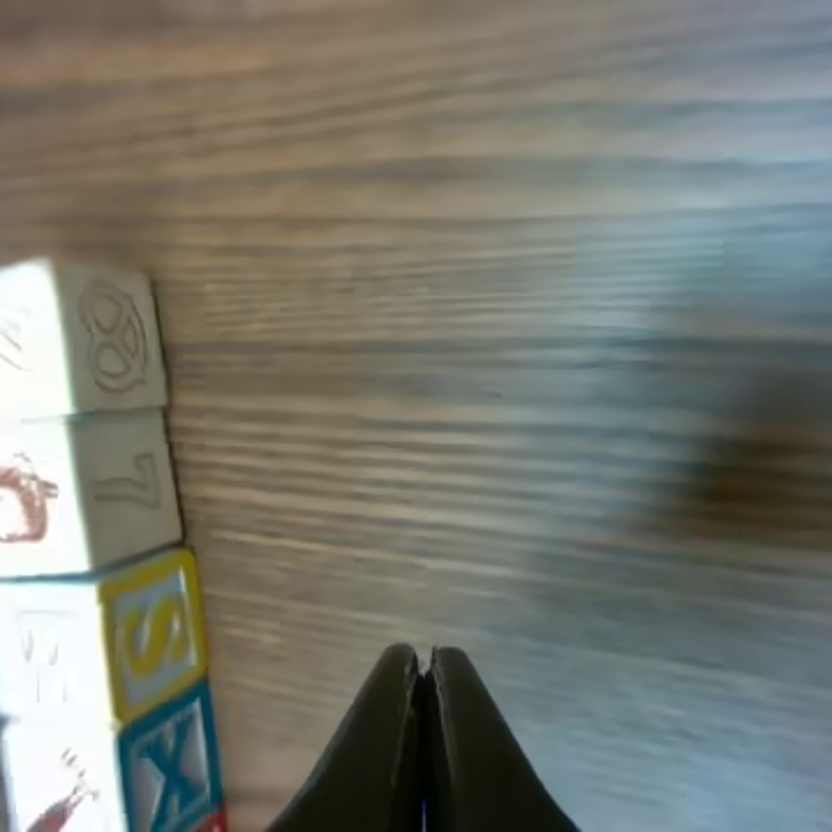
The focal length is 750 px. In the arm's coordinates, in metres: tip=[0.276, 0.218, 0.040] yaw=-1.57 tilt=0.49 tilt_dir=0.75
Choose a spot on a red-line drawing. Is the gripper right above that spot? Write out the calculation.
Red-line drawing: pixel (8, 498)
Going straight down, the gripper lands at: (514, 577)
Error right in the picture ≈ -0.097 m
Error up in the picture ≈ 0.013 m
Picture right, in the arm's axes = (cos(yaw), sin(yaw)) = (cos(-1.57), sin(-1.57)) = (0.001, -1.000)
Picture up, in the arm's axes = (-sin(yaw), cos(yaw)) = (1.000, 0.001)
Move = error right × picture right + error up × picture up = -0.097 × (0.001, -1.000) + 0.013 × (1.000, 0.001) = (0.013, 0.097) m
New position = tip + move = (0.276, 0.218) + (0.013, 0.097) = (0.289, 0.315) m
Distance to move = √(0.013² + 0.097²) = 0.098 m
Lined up (within 0.02 m)? 0.098 ≥ 0.02, so no
